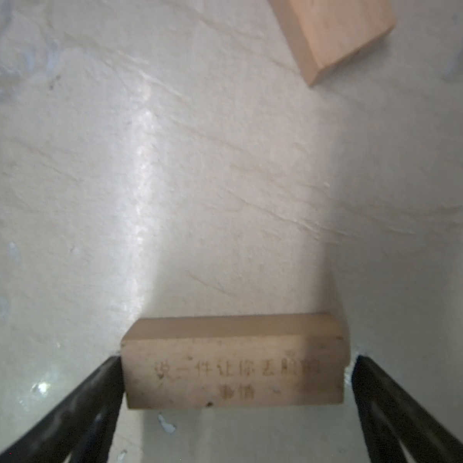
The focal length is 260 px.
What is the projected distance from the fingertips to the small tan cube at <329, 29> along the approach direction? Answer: That'd be 2.7 centimetres.
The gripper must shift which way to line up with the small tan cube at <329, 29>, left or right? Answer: For the small tan cube at <329, 29>, it's right.
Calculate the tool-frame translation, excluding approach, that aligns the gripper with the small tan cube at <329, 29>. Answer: Shift 2.7 centimetres right and 10.1 centimetres up.
